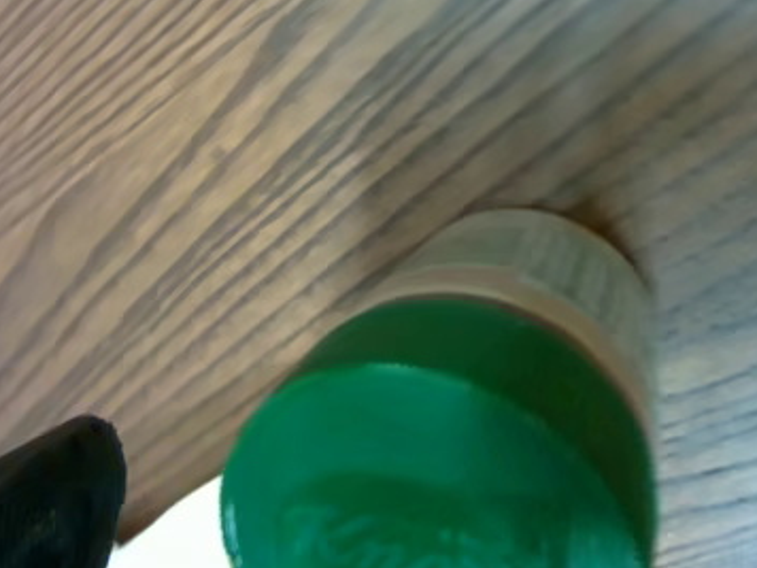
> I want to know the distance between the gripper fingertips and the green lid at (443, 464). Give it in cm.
0.8 cm.
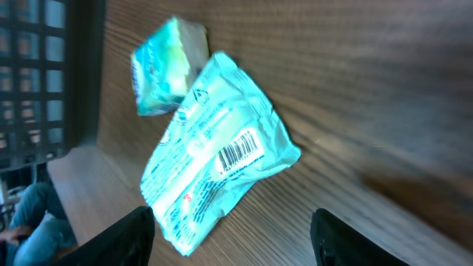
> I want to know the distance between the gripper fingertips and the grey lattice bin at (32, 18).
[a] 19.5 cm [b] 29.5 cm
[b] 29.5 cm
